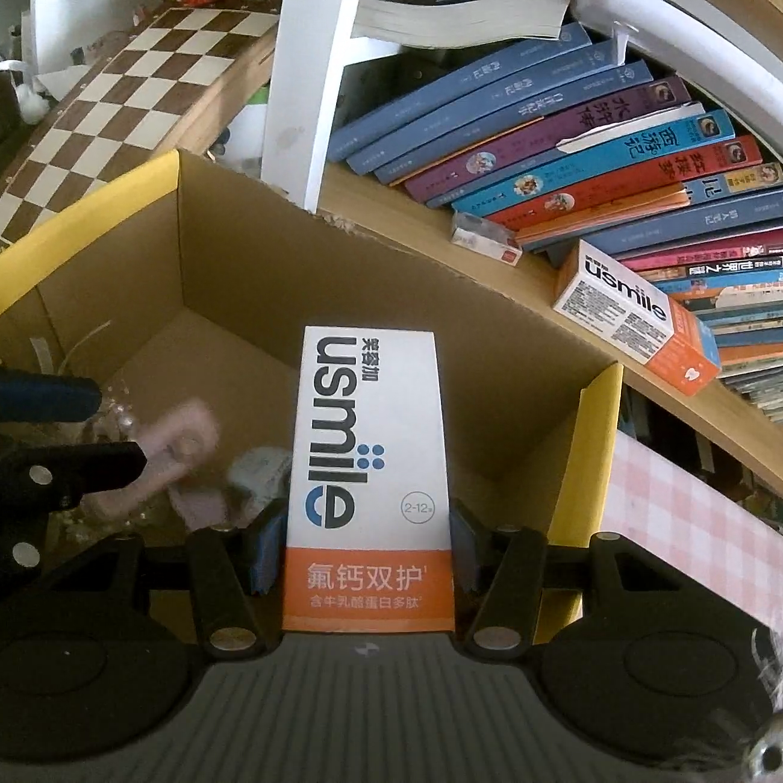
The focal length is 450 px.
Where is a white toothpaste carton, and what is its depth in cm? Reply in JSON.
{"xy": [367, 556], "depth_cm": 12.0}
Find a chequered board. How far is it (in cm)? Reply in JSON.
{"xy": [106, 129], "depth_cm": 23.2}
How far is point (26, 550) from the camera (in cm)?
7.5
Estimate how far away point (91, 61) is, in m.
0.343
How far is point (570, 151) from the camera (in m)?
0.259
